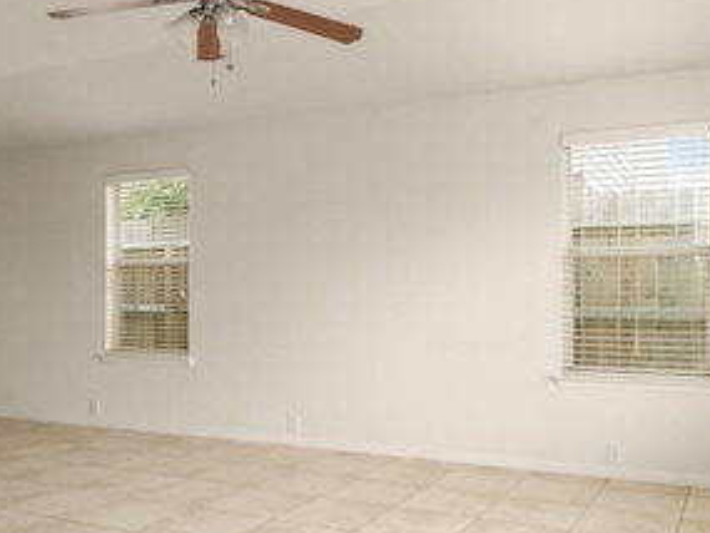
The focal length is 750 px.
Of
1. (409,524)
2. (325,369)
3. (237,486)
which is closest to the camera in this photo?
(409,524)

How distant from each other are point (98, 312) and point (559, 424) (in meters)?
4.26

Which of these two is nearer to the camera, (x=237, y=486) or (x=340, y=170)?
(x=237, y=486)

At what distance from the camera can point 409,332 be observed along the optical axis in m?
5.47

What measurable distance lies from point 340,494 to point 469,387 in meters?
1.29

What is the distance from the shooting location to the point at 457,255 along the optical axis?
17.5 feet

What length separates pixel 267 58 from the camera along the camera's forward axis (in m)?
4.92

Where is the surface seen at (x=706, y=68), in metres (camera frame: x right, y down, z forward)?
(2.17, -1.21, 4.64)

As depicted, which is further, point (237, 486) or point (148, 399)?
point (148, 399)

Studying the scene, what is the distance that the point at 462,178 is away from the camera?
5341mm

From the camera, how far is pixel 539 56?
14.9 feet

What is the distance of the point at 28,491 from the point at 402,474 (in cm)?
234

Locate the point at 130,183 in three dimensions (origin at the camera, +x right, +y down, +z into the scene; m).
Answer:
(-2.01, -0.73, 6.93)

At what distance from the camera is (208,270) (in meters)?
6.38

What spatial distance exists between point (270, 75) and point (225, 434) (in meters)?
2.92

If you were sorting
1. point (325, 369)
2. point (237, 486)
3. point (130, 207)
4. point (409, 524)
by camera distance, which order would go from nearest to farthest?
point (409, 524), point (237, 486), point (325, 369), point (130, 207)

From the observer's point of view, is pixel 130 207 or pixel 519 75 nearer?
pixel 519 75

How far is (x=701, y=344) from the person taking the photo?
4641 mm

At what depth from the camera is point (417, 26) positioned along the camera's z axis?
13.9ft

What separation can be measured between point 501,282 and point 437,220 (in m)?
0.66

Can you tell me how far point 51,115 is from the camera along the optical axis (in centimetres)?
630

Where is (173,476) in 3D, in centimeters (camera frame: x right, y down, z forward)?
(-120, 141, 498)

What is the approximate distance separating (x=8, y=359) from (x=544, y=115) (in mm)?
5548
